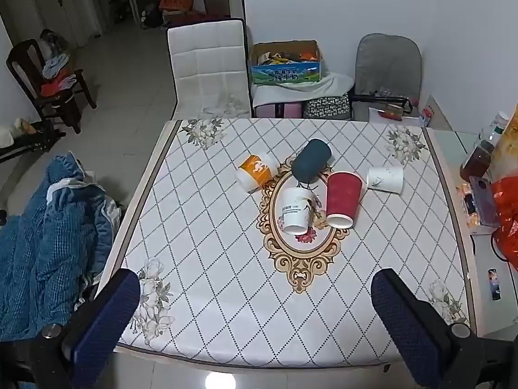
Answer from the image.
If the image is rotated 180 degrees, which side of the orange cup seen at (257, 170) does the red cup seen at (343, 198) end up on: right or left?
Left
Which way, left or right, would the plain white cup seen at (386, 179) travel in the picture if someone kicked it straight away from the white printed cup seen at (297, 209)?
Right
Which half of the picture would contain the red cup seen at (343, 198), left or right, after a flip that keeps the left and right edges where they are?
Right
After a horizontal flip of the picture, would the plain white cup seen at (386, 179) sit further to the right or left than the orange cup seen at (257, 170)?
Left
